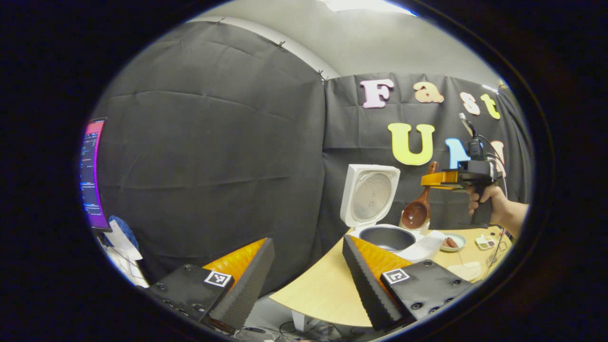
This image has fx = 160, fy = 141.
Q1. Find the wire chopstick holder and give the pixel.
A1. This image doesn't seem to have a wire chopstick holder in it.

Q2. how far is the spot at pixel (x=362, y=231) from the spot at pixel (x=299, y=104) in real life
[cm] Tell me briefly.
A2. Looks like 98.5 centimeters.

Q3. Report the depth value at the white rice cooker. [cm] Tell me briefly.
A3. The camera is 55.1 centimeters from the white rice cooker.

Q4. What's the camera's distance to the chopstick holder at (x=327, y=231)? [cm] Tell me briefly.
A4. This photo doesn't show any chopstick holder.

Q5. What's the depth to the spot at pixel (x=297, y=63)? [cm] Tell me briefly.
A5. The spot at pixel (x=297, y=63) sits about 94.6 centimeters away.

